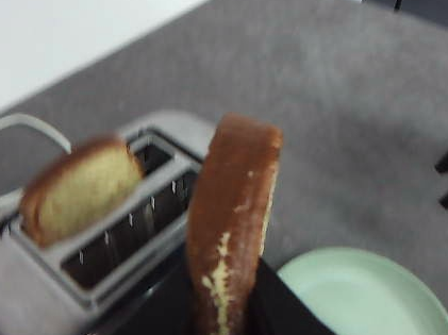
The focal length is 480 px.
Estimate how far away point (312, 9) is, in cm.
103.4
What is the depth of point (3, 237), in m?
0.377
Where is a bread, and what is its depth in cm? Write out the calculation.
Pixel: (93, 178)
Edge pixels: (23, 229), (130, 152)
Size in the image = sqrt((130 - 23)^2 + (229 - 152)^2) = 132 px
Physical size ≈ 10.3 cm
Depth = focal length * physical size / size in the image = 480 * 10.3 / 132 = 37.5 cm
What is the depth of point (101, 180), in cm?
40.0
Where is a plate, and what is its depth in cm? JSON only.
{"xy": [360, 294], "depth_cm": 54.8}
